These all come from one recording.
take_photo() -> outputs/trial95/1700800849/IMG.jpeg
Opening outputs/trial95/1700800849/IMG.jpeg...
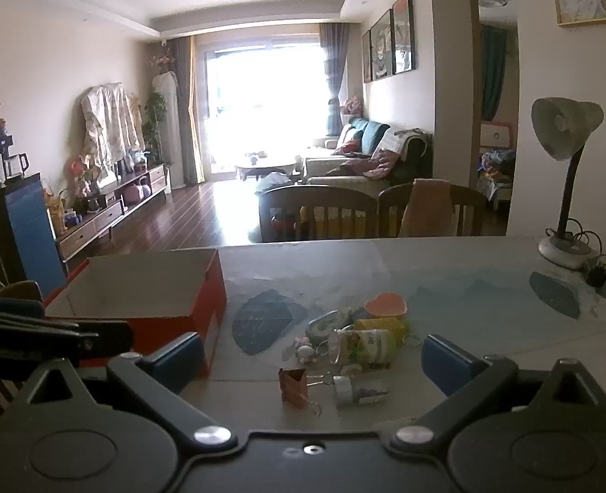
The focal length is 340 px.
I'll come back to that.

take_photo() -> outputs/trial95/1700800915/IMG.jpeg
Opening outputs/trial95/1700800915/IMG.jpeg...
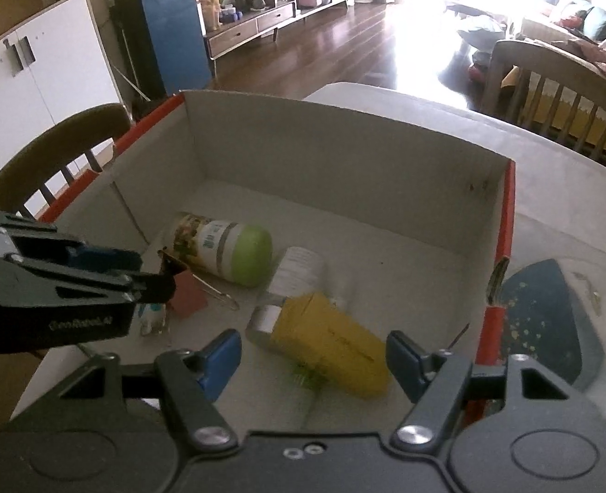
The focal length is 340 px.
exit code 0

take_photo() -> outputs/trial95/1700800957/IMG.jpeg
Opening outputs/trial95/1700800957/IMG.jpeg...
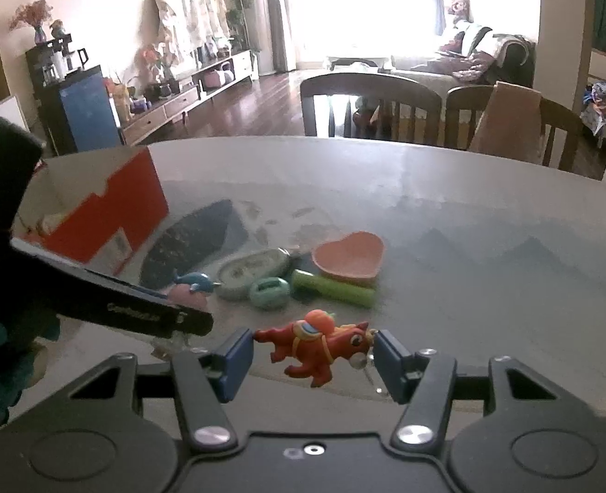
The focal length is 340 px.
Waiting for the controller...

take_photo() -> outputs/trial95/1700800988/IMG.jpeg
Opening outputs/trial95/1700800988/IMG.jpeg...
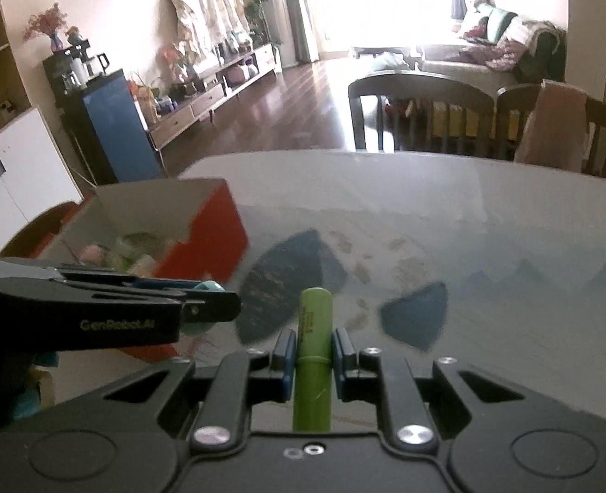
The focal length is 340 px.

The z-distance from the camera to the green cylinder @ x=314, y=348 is 0.4 ft.
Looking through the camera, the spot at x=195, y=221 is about 1.2 ft away.
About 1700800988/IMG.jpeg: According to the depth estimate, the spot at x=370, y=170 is 1.9 ft from the camera.
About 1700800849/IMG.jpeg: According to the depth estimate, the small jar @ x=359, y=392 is 1.3 ft from the camera.
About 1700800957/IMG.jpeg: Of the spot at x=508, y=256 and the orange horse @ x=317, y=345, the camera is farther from the spot at x=508, y=256.
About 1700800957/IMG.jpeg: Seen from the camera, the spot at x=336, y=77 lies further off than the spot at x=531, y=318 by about 2.3 ft.
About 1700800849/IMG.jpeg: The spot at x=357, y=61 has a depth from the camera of 14.7 ft.
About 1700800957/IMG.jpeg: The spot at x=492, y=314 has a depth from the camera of 1.0 ft.
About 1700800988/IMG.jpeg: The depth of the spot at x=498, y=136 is 2.8 ft.
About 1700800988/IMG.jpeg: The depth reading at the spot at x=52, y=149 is 5.3 ft.
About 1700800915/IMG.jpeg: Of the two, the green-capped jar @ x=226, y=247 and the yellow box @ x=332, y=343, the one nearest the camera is the yellow box.
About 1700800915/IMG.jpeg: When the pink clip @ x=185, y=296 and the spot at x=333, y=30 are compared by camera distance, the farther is the spot at x=333, y=30.
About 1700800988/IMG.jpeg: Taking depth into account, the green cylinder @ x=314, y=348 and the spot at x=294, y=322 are 0.8 ft apart.
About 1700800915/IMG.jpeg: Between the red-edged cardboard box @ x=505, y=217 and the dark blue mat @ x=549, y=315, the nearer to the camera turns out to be the red-edged cardboard box.
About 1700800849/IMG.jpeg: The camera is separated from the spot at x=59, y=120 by 8.3 ft.
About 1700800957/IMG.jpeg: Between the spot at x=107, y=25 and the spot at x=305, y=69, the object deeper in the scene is the spot at x=305, y=69.
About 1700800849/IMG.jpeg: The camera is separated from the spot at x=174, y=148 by 15.3 ft.
